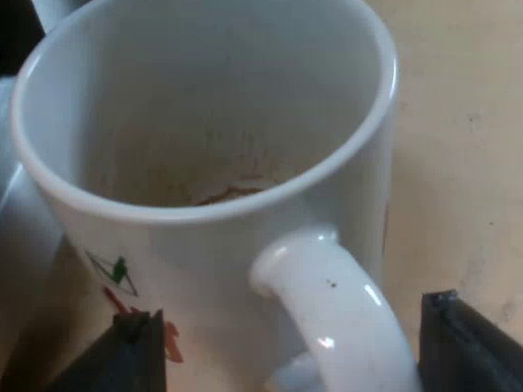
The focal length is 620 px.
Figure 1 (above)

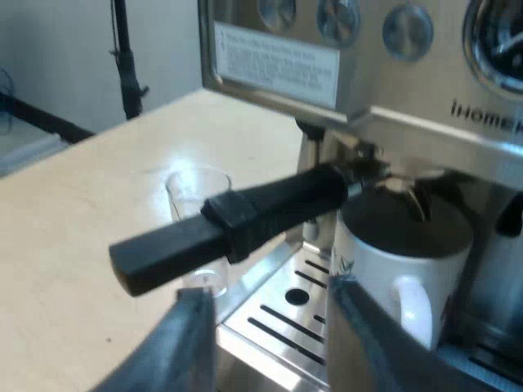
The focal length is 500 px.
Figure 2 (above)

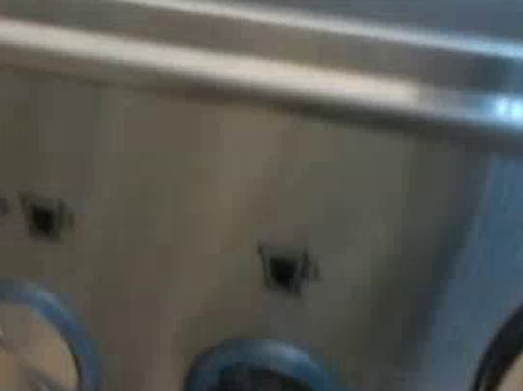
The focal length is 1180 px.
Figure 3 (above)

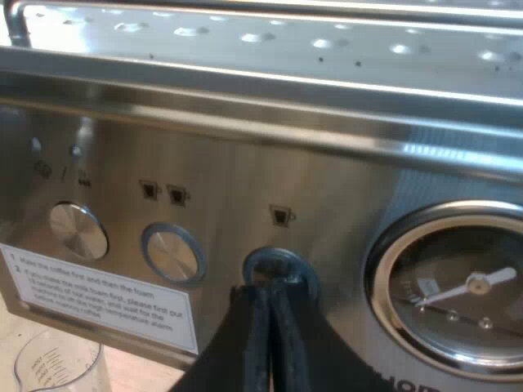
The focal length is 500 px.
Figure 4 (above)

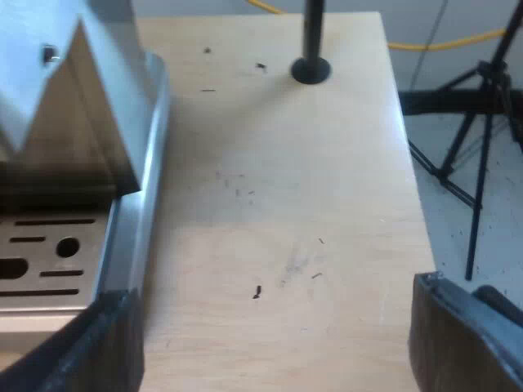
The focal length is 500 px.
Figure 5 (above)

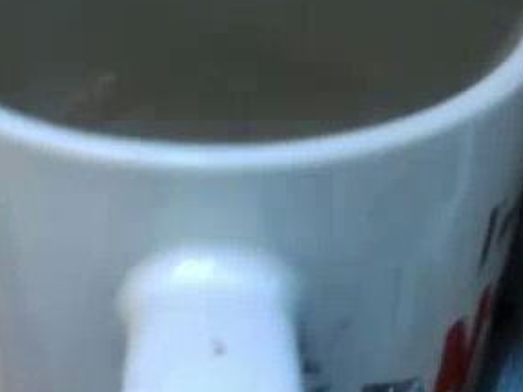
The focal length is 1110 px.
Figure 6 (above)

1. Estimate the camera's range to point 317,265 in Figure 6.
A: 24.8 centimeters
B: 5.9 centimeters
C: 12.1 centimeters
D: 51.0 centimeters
C
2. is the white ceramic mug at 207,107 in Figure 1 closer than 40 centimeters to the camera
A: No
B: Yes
B
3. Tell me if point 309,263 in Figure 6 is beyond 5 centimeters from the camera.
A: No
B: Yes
B
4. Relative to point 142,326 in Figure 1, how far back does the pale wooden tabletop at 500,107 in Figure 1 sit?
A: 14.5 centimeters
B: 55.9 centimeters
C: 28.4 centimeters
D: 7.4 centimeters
A
